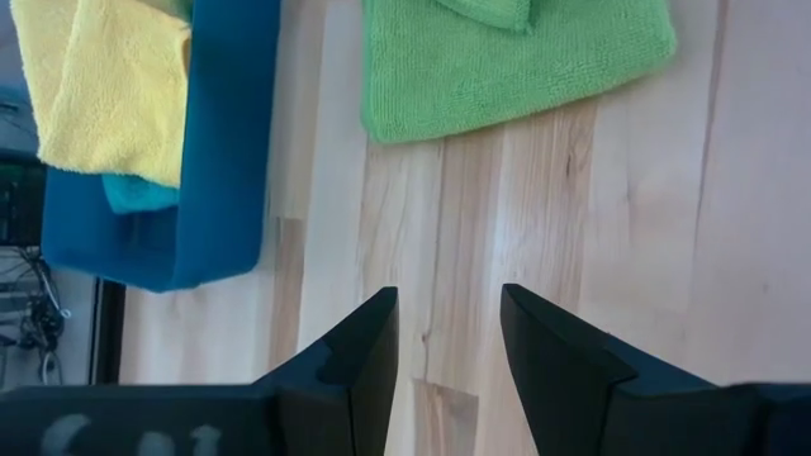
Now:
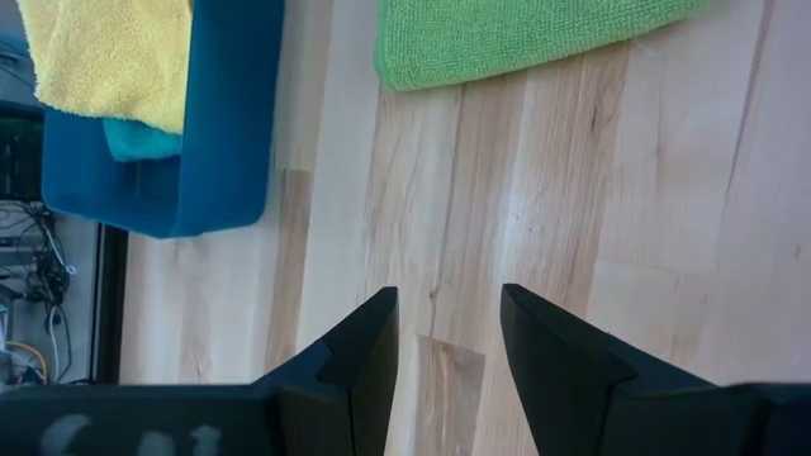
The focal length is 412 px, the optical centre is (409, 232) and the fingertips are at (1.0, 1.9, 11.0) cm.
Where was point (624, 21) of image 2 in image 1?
[589, 81]
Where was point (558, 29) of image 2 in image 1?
[529, 89]
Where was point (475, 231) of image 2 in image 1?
[463, 275]
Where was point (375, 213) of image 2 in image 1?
[367, 258]
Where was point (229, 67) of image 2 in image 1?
[224, 125]
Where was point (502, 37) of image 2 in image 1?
[478, 96]
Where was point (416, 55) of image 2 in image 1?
[400, 113]
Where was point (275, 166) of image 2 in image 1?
[269, 214]
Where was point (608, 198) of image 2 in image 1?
[586, 242]
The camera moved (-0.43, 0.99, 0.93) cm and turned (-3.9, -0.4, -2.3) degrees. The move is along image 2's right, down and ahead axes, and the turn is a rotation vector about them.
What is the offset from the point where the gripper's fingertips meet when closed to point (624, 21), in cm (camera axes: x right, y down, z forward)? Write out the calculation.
Same point in image 1: (589, 81)
Lens distortion: small
Without the rotation = (589, 81) rotated by (3.9, 0.4, 2.3) degrees = (604, 56)
Parallax in y = 56 - 21 = 35 px
Pixels from centre = 56 - 232 = -176 px
Depth = (focal length * move down - pixels from centre * move ahead) / parallax = (412 * 0.99 - (-176) * 0.93) / 35 = (407.88 - (-163.68)) / 35 = 571.56 / 35 = 16.3 cm
Right of the camera ≈ 8.6 cm
Down from the camera ≈ -8.5 cm
From the fingertips = (right, down, depth) - fingertips = (8.6, -8.5, 16.3) - (1.0, 1.9, 11.0) = (7.6, -10.4, 5.3) cm
Between the fingers? no
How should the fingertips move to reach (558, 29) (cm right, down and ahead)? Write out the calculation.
Same point in image 1: (529, 89)
Lens distortion: small
Without the rotation = (529, 89) rotated by (3.9, 0.4, 2.3) degrees = (542, 62)
Parallax in y = 62 - 29 = 33 px
Pixels from centre = 62 - 232 = -170 px
Depth = (focal length * move down - pixels from centre * move ahead) / parallax = (412 * 0.99 - (-170) * 0.93) / 33 = (407.88 - (-158.1)) / 33 = 565.98 / 33 = 17.2 cm
Right of the camera = (x - centre x) * depth / focal length = (558 - 409) * 17.2 / 412 = 6.2 cm
Down from the camera = (y - centre y) * depth / focal length = (29 - 232) * 17.2 / 412 = -8.5 cm
From the fingertips = (right, down, depth) - fingertips = (6.2, -8.5, 17.2) - (1.0, 1.9, 11.0) = (5.2, -10.4, 6.2) cm
Between the fingers? no
